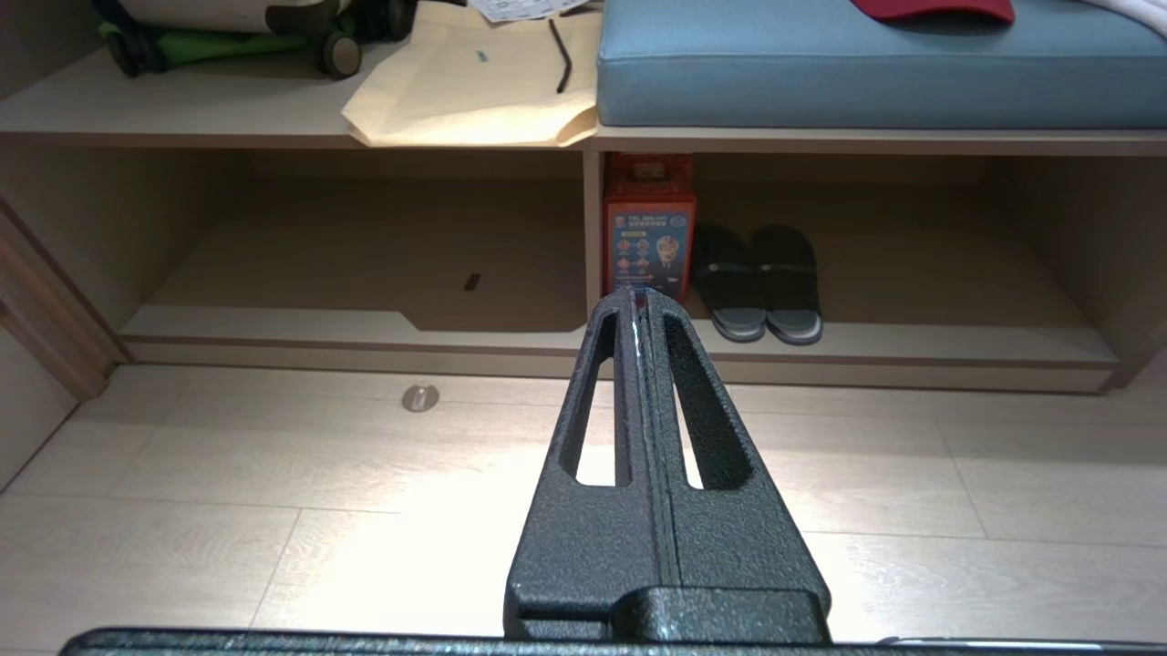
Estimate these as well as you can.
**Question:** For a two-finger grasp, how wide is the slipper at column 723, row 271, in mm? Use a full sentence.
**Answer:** To grasp the slipper at column 723, row 271, the gripper must open about 101 mm.

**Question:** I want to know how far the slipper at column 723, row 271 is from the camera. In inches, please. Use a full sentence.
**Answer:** The slipper at column 723, row 271 has a depth from the camera of 39.2 in.

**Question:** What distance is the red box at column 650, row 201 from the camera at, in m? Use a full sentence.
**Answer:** Along the camera's viewing axis, the red box at column 650, row 201 is 0.873 m out.

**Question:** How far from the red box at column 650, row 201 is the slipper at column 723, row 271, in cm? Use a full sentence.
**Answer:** A string stretched from the slipper at column 723, row 271 to the red box at column 650, row 201 would measure 20.4 cm.

